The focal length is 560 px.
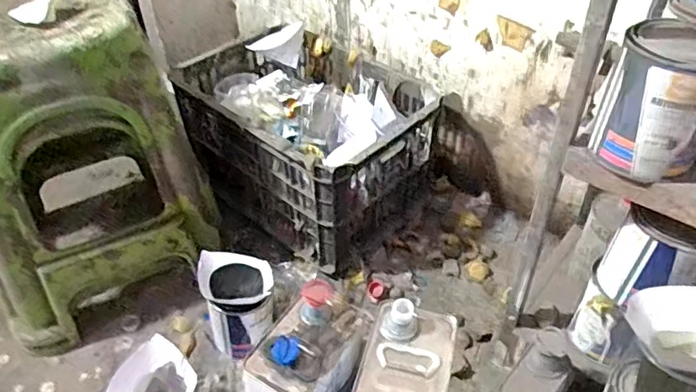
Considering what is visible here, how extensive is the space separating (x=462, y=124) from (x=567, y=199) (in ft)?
0.901

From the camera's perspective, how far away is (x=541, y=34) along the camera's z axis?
97.9 centimetres

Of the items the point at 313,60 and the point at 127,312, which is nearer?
the point at 127,312

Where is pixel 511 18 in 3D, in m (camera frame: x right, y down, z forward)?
(0.291, -0.315, 0.992)

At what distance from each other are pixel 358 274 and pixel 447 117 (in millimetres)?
420

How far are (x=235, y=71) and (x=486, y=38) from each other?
0.597 meters

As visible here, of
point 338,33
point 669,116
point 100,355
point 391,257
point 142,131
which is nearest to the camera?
point 669,116

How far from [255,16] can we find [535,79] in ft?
2.810

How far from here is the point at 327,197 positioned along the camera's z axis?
978 millimetres

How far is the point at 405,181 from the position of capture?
3.775 feet

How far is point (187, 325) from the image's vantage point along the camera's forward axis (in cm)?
105.7

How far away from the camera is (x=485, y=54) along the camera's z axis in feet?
3.527

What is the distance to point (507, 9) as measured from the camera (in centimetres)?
98.6

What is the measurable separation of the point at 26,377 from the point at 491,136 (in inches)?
39.31

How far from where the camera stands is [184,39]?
1531mm

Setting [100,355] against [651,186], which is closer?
[651,186]

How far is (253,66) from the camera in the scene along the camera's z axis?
53.49 inches

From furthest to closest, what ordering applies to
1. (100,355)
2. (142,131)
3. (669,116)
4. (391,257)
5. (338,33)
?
(338,33), (391,257), (100,355), (142,131), (669,116)

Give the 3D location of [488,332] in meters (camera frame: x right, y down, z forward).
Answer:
(0.264, 0.256, 1.044)

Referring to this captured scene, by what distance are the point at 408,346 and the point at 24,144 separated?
0.644 metres

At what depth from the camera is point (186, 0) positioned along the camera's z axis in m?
1.488

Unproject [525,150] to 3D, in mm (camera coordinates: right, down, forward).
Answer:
(362, -92, 1133)

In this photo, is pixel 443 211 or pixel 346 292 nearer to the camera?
pixel 346 292
